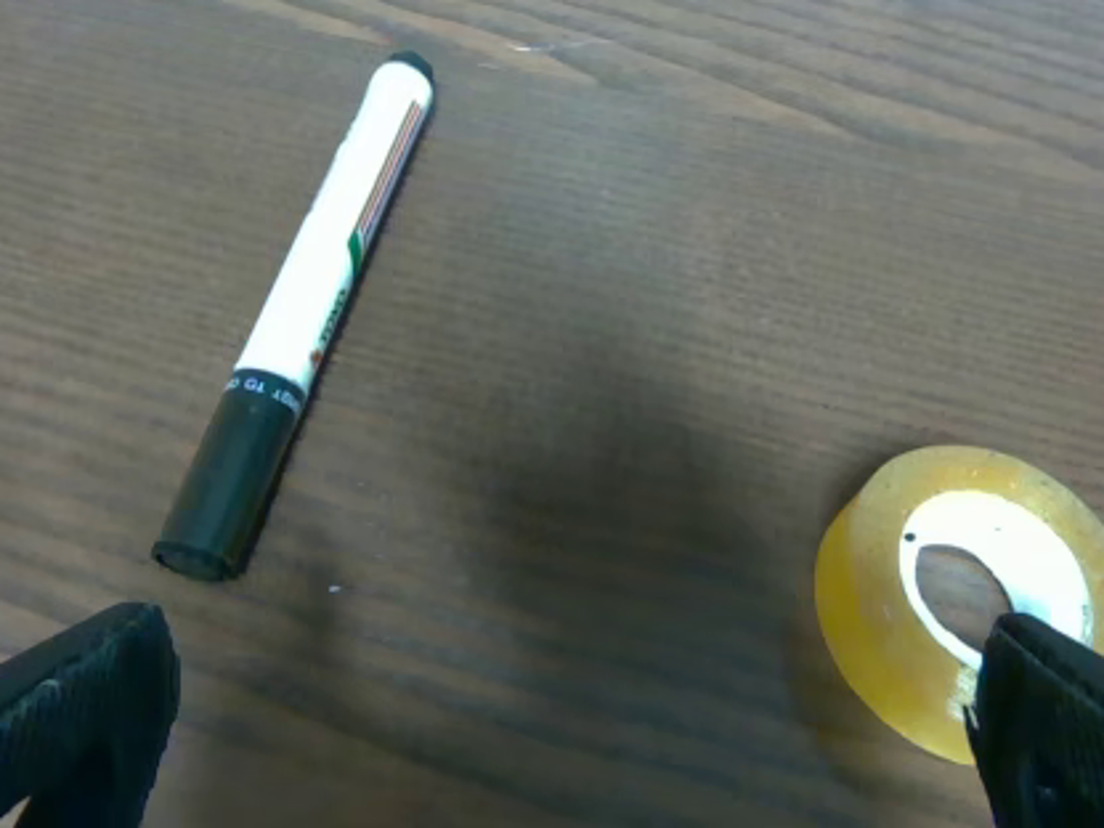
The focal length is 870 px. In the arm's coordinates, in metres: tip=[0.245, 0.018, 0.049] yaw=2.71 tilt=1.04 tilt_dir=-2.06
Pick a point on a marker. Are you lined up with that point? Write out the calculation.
Marker: pixel (224, 497)
Spot straight below the gripper: (524, 751)
Gap right in the picture: about -0.058 m
Gap up in the picture: about 0.040 m
Picture right, in the arm's axes = (cos(yaw), sin(yaw)) = (cos(2.71), sin(2.71)) = (-0.908, 0.418)
Picture up, in the arm's axes = (-sin(yaw), cos(yaw)) = (-0.418, -0.908)
Move = gap right * picture right + gap up * picture up = -0.058 * (-0.908, 0.418) + 0.040 * (-0.418, -0.908) = (0.036, -0.061) m
Target = tip + move = (0.245, 0.018) + (0.036, -0.061) = (0.281, -0.043) m
Length of the move = sqrt(0.036^2 + (-0.061)^2) = 0.071 m
Lined up (within 0.02 m)? 0.071 >= 0.02, so no
